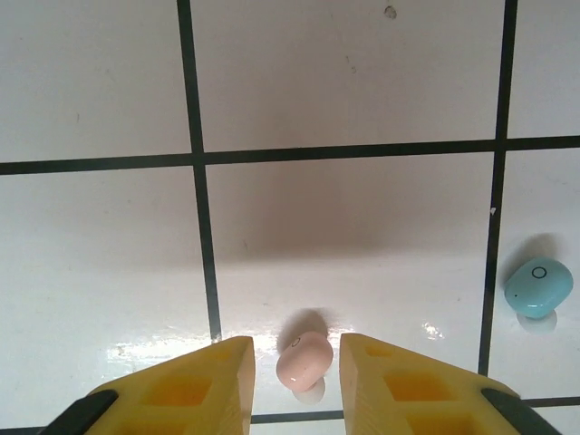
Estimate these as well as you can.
- Who is nearer to the camera, the surface at <463, 47> or the surface at <531, 338>?
[a] the surface at <531, 338>
[b] the surface at <463, 47>
- [b] the surface at <463, 47>
- distance from the surface at <463, 47> to the surface at <118, 205>?
[a] 122mm
[b] 58mm
[c] 28mm
[d] 255mm
- [a] 122mm
- What's the range from the camera to the surface at <118, 205>?
[a] 39mm
[b] 68mm
[c] 119mm
[d] 208mm
- [c] 119mm
- what is distance of the surface at <372, 234> to the camera
[a] 66mm
[b] 230mm
[c] 123mm
[d] 35mm
- [c] 123mm
- From where this photo was taken, how far away is the surface at <420, 254>?
[a] 184mm
[b] 85mm
[c] 125mm
- [c] 125mm
- Determine the distance from the surface at <372, 234> to the surface at <42, 391>.
[a] 135mm
[b] 225mm
- [a] 135mm
- Please report the distance between the lens and the surface at <42, 391>.
[a] 133mm
[b] 263mm
- [a] 133mm
